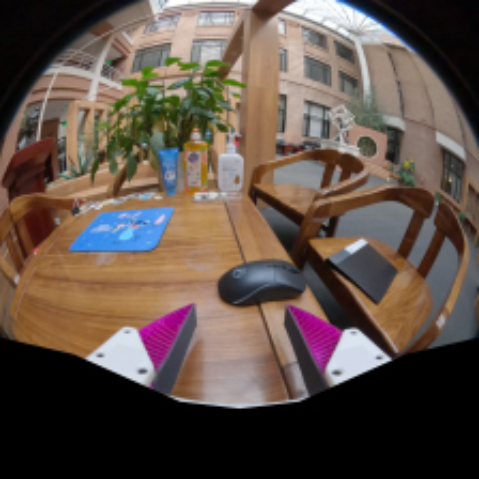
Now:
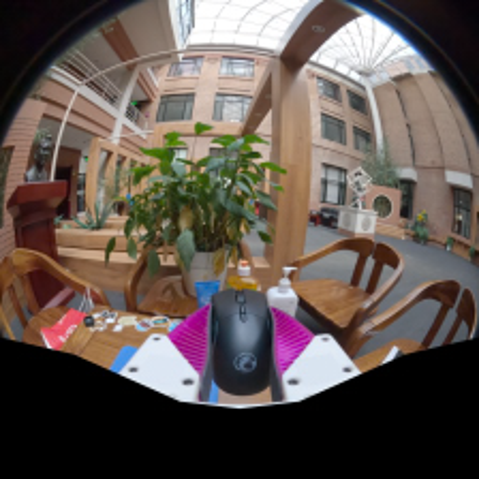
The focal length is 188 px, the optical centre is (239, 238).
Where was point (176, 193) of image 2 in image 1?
[150, 109]
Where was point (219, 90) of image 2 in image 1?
[196, 37]
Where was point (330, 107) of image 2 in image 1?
[315, 53]
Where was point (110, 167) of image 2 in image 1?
[88, 123]
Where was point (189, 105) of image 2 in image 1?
[165, 53]
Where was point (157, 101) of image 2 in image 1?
[132, 55]
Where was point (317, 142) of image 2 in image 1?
[299, 80]
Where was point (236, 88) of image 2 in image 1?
[214, 34]
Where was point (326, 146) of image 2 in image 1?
[308, 84]
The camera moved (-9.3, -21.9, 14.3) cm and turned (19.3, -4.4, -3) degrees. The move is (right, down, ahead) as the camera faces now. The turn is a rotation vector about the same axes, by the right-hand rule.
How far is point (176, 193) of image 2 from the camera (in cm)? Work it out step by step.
In image 1: (150, 109)
Lens distortion: too large to triangulate
Depth ≈ 79.8 cm
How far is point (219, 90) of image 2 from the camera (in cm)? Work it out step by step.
In image 1: (196, 37)
Lens distortion: too large to triangulate
Depth ≈ 600.3 cm
